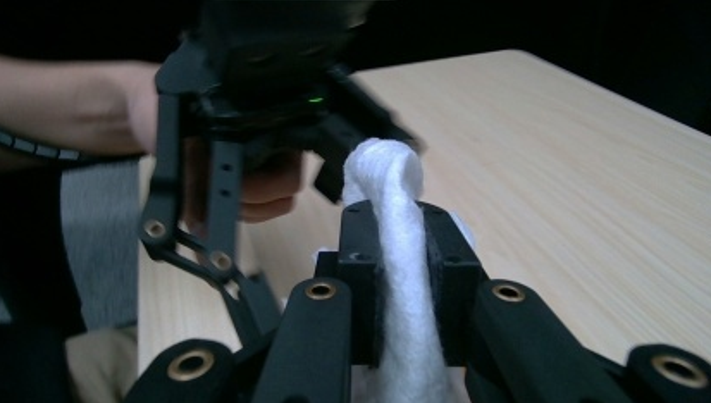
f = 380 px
Input: How far back from the lens is point column 283, row 66? Roughly is fine.
Output: 14 cm
Input: Can you see the white wipe? True or false?
Output: True
